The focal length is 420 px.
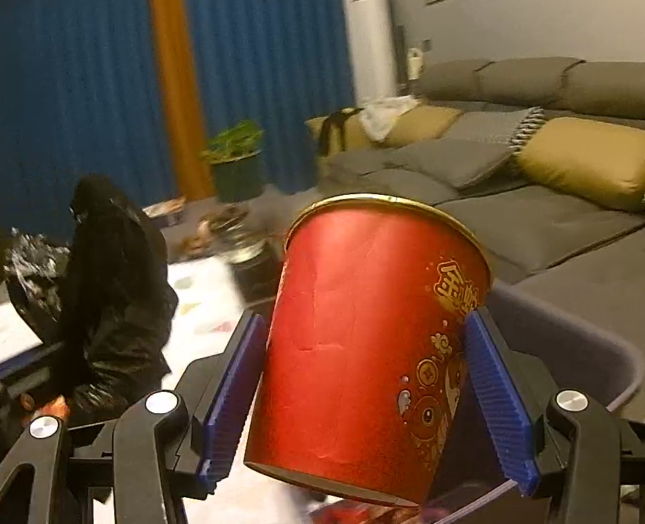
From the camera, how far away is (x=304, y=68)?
3.187m

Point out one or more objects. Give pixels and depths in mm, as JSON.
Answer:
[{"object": "grey bin", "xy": [619, 359], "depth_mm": 219}]

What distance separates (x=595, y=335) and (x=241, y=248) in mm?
900

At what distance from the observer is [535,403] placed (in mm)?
73

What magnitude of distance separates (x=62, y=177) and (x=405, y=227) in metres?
3.488

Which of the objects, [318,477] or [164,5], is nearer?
[318,477]

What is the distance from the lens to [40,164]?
2.755m

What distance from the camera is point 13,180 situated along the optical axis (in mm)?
2709

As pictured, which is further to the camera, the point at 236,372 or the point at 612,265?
the point at 612,265

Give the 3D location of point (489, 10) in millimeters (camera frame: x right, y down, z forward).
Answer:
(981, -1497, 2091)

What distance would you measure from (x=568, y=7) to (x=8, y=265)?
90.03 inches

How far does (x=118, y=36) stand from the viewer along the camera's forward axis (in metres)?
2.649

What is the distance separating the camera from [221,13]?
9.291ft

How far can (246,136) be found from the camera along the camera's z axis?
146.1 cm

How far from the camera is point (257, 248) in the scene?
107.2 cm

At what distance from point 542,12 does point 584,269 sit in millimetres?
1622

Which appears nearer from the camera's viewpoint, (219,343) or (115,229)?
(115,229)

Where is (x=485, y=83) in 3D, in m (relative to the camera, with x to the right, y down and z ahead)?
(0.895, -0.979, 2.086)
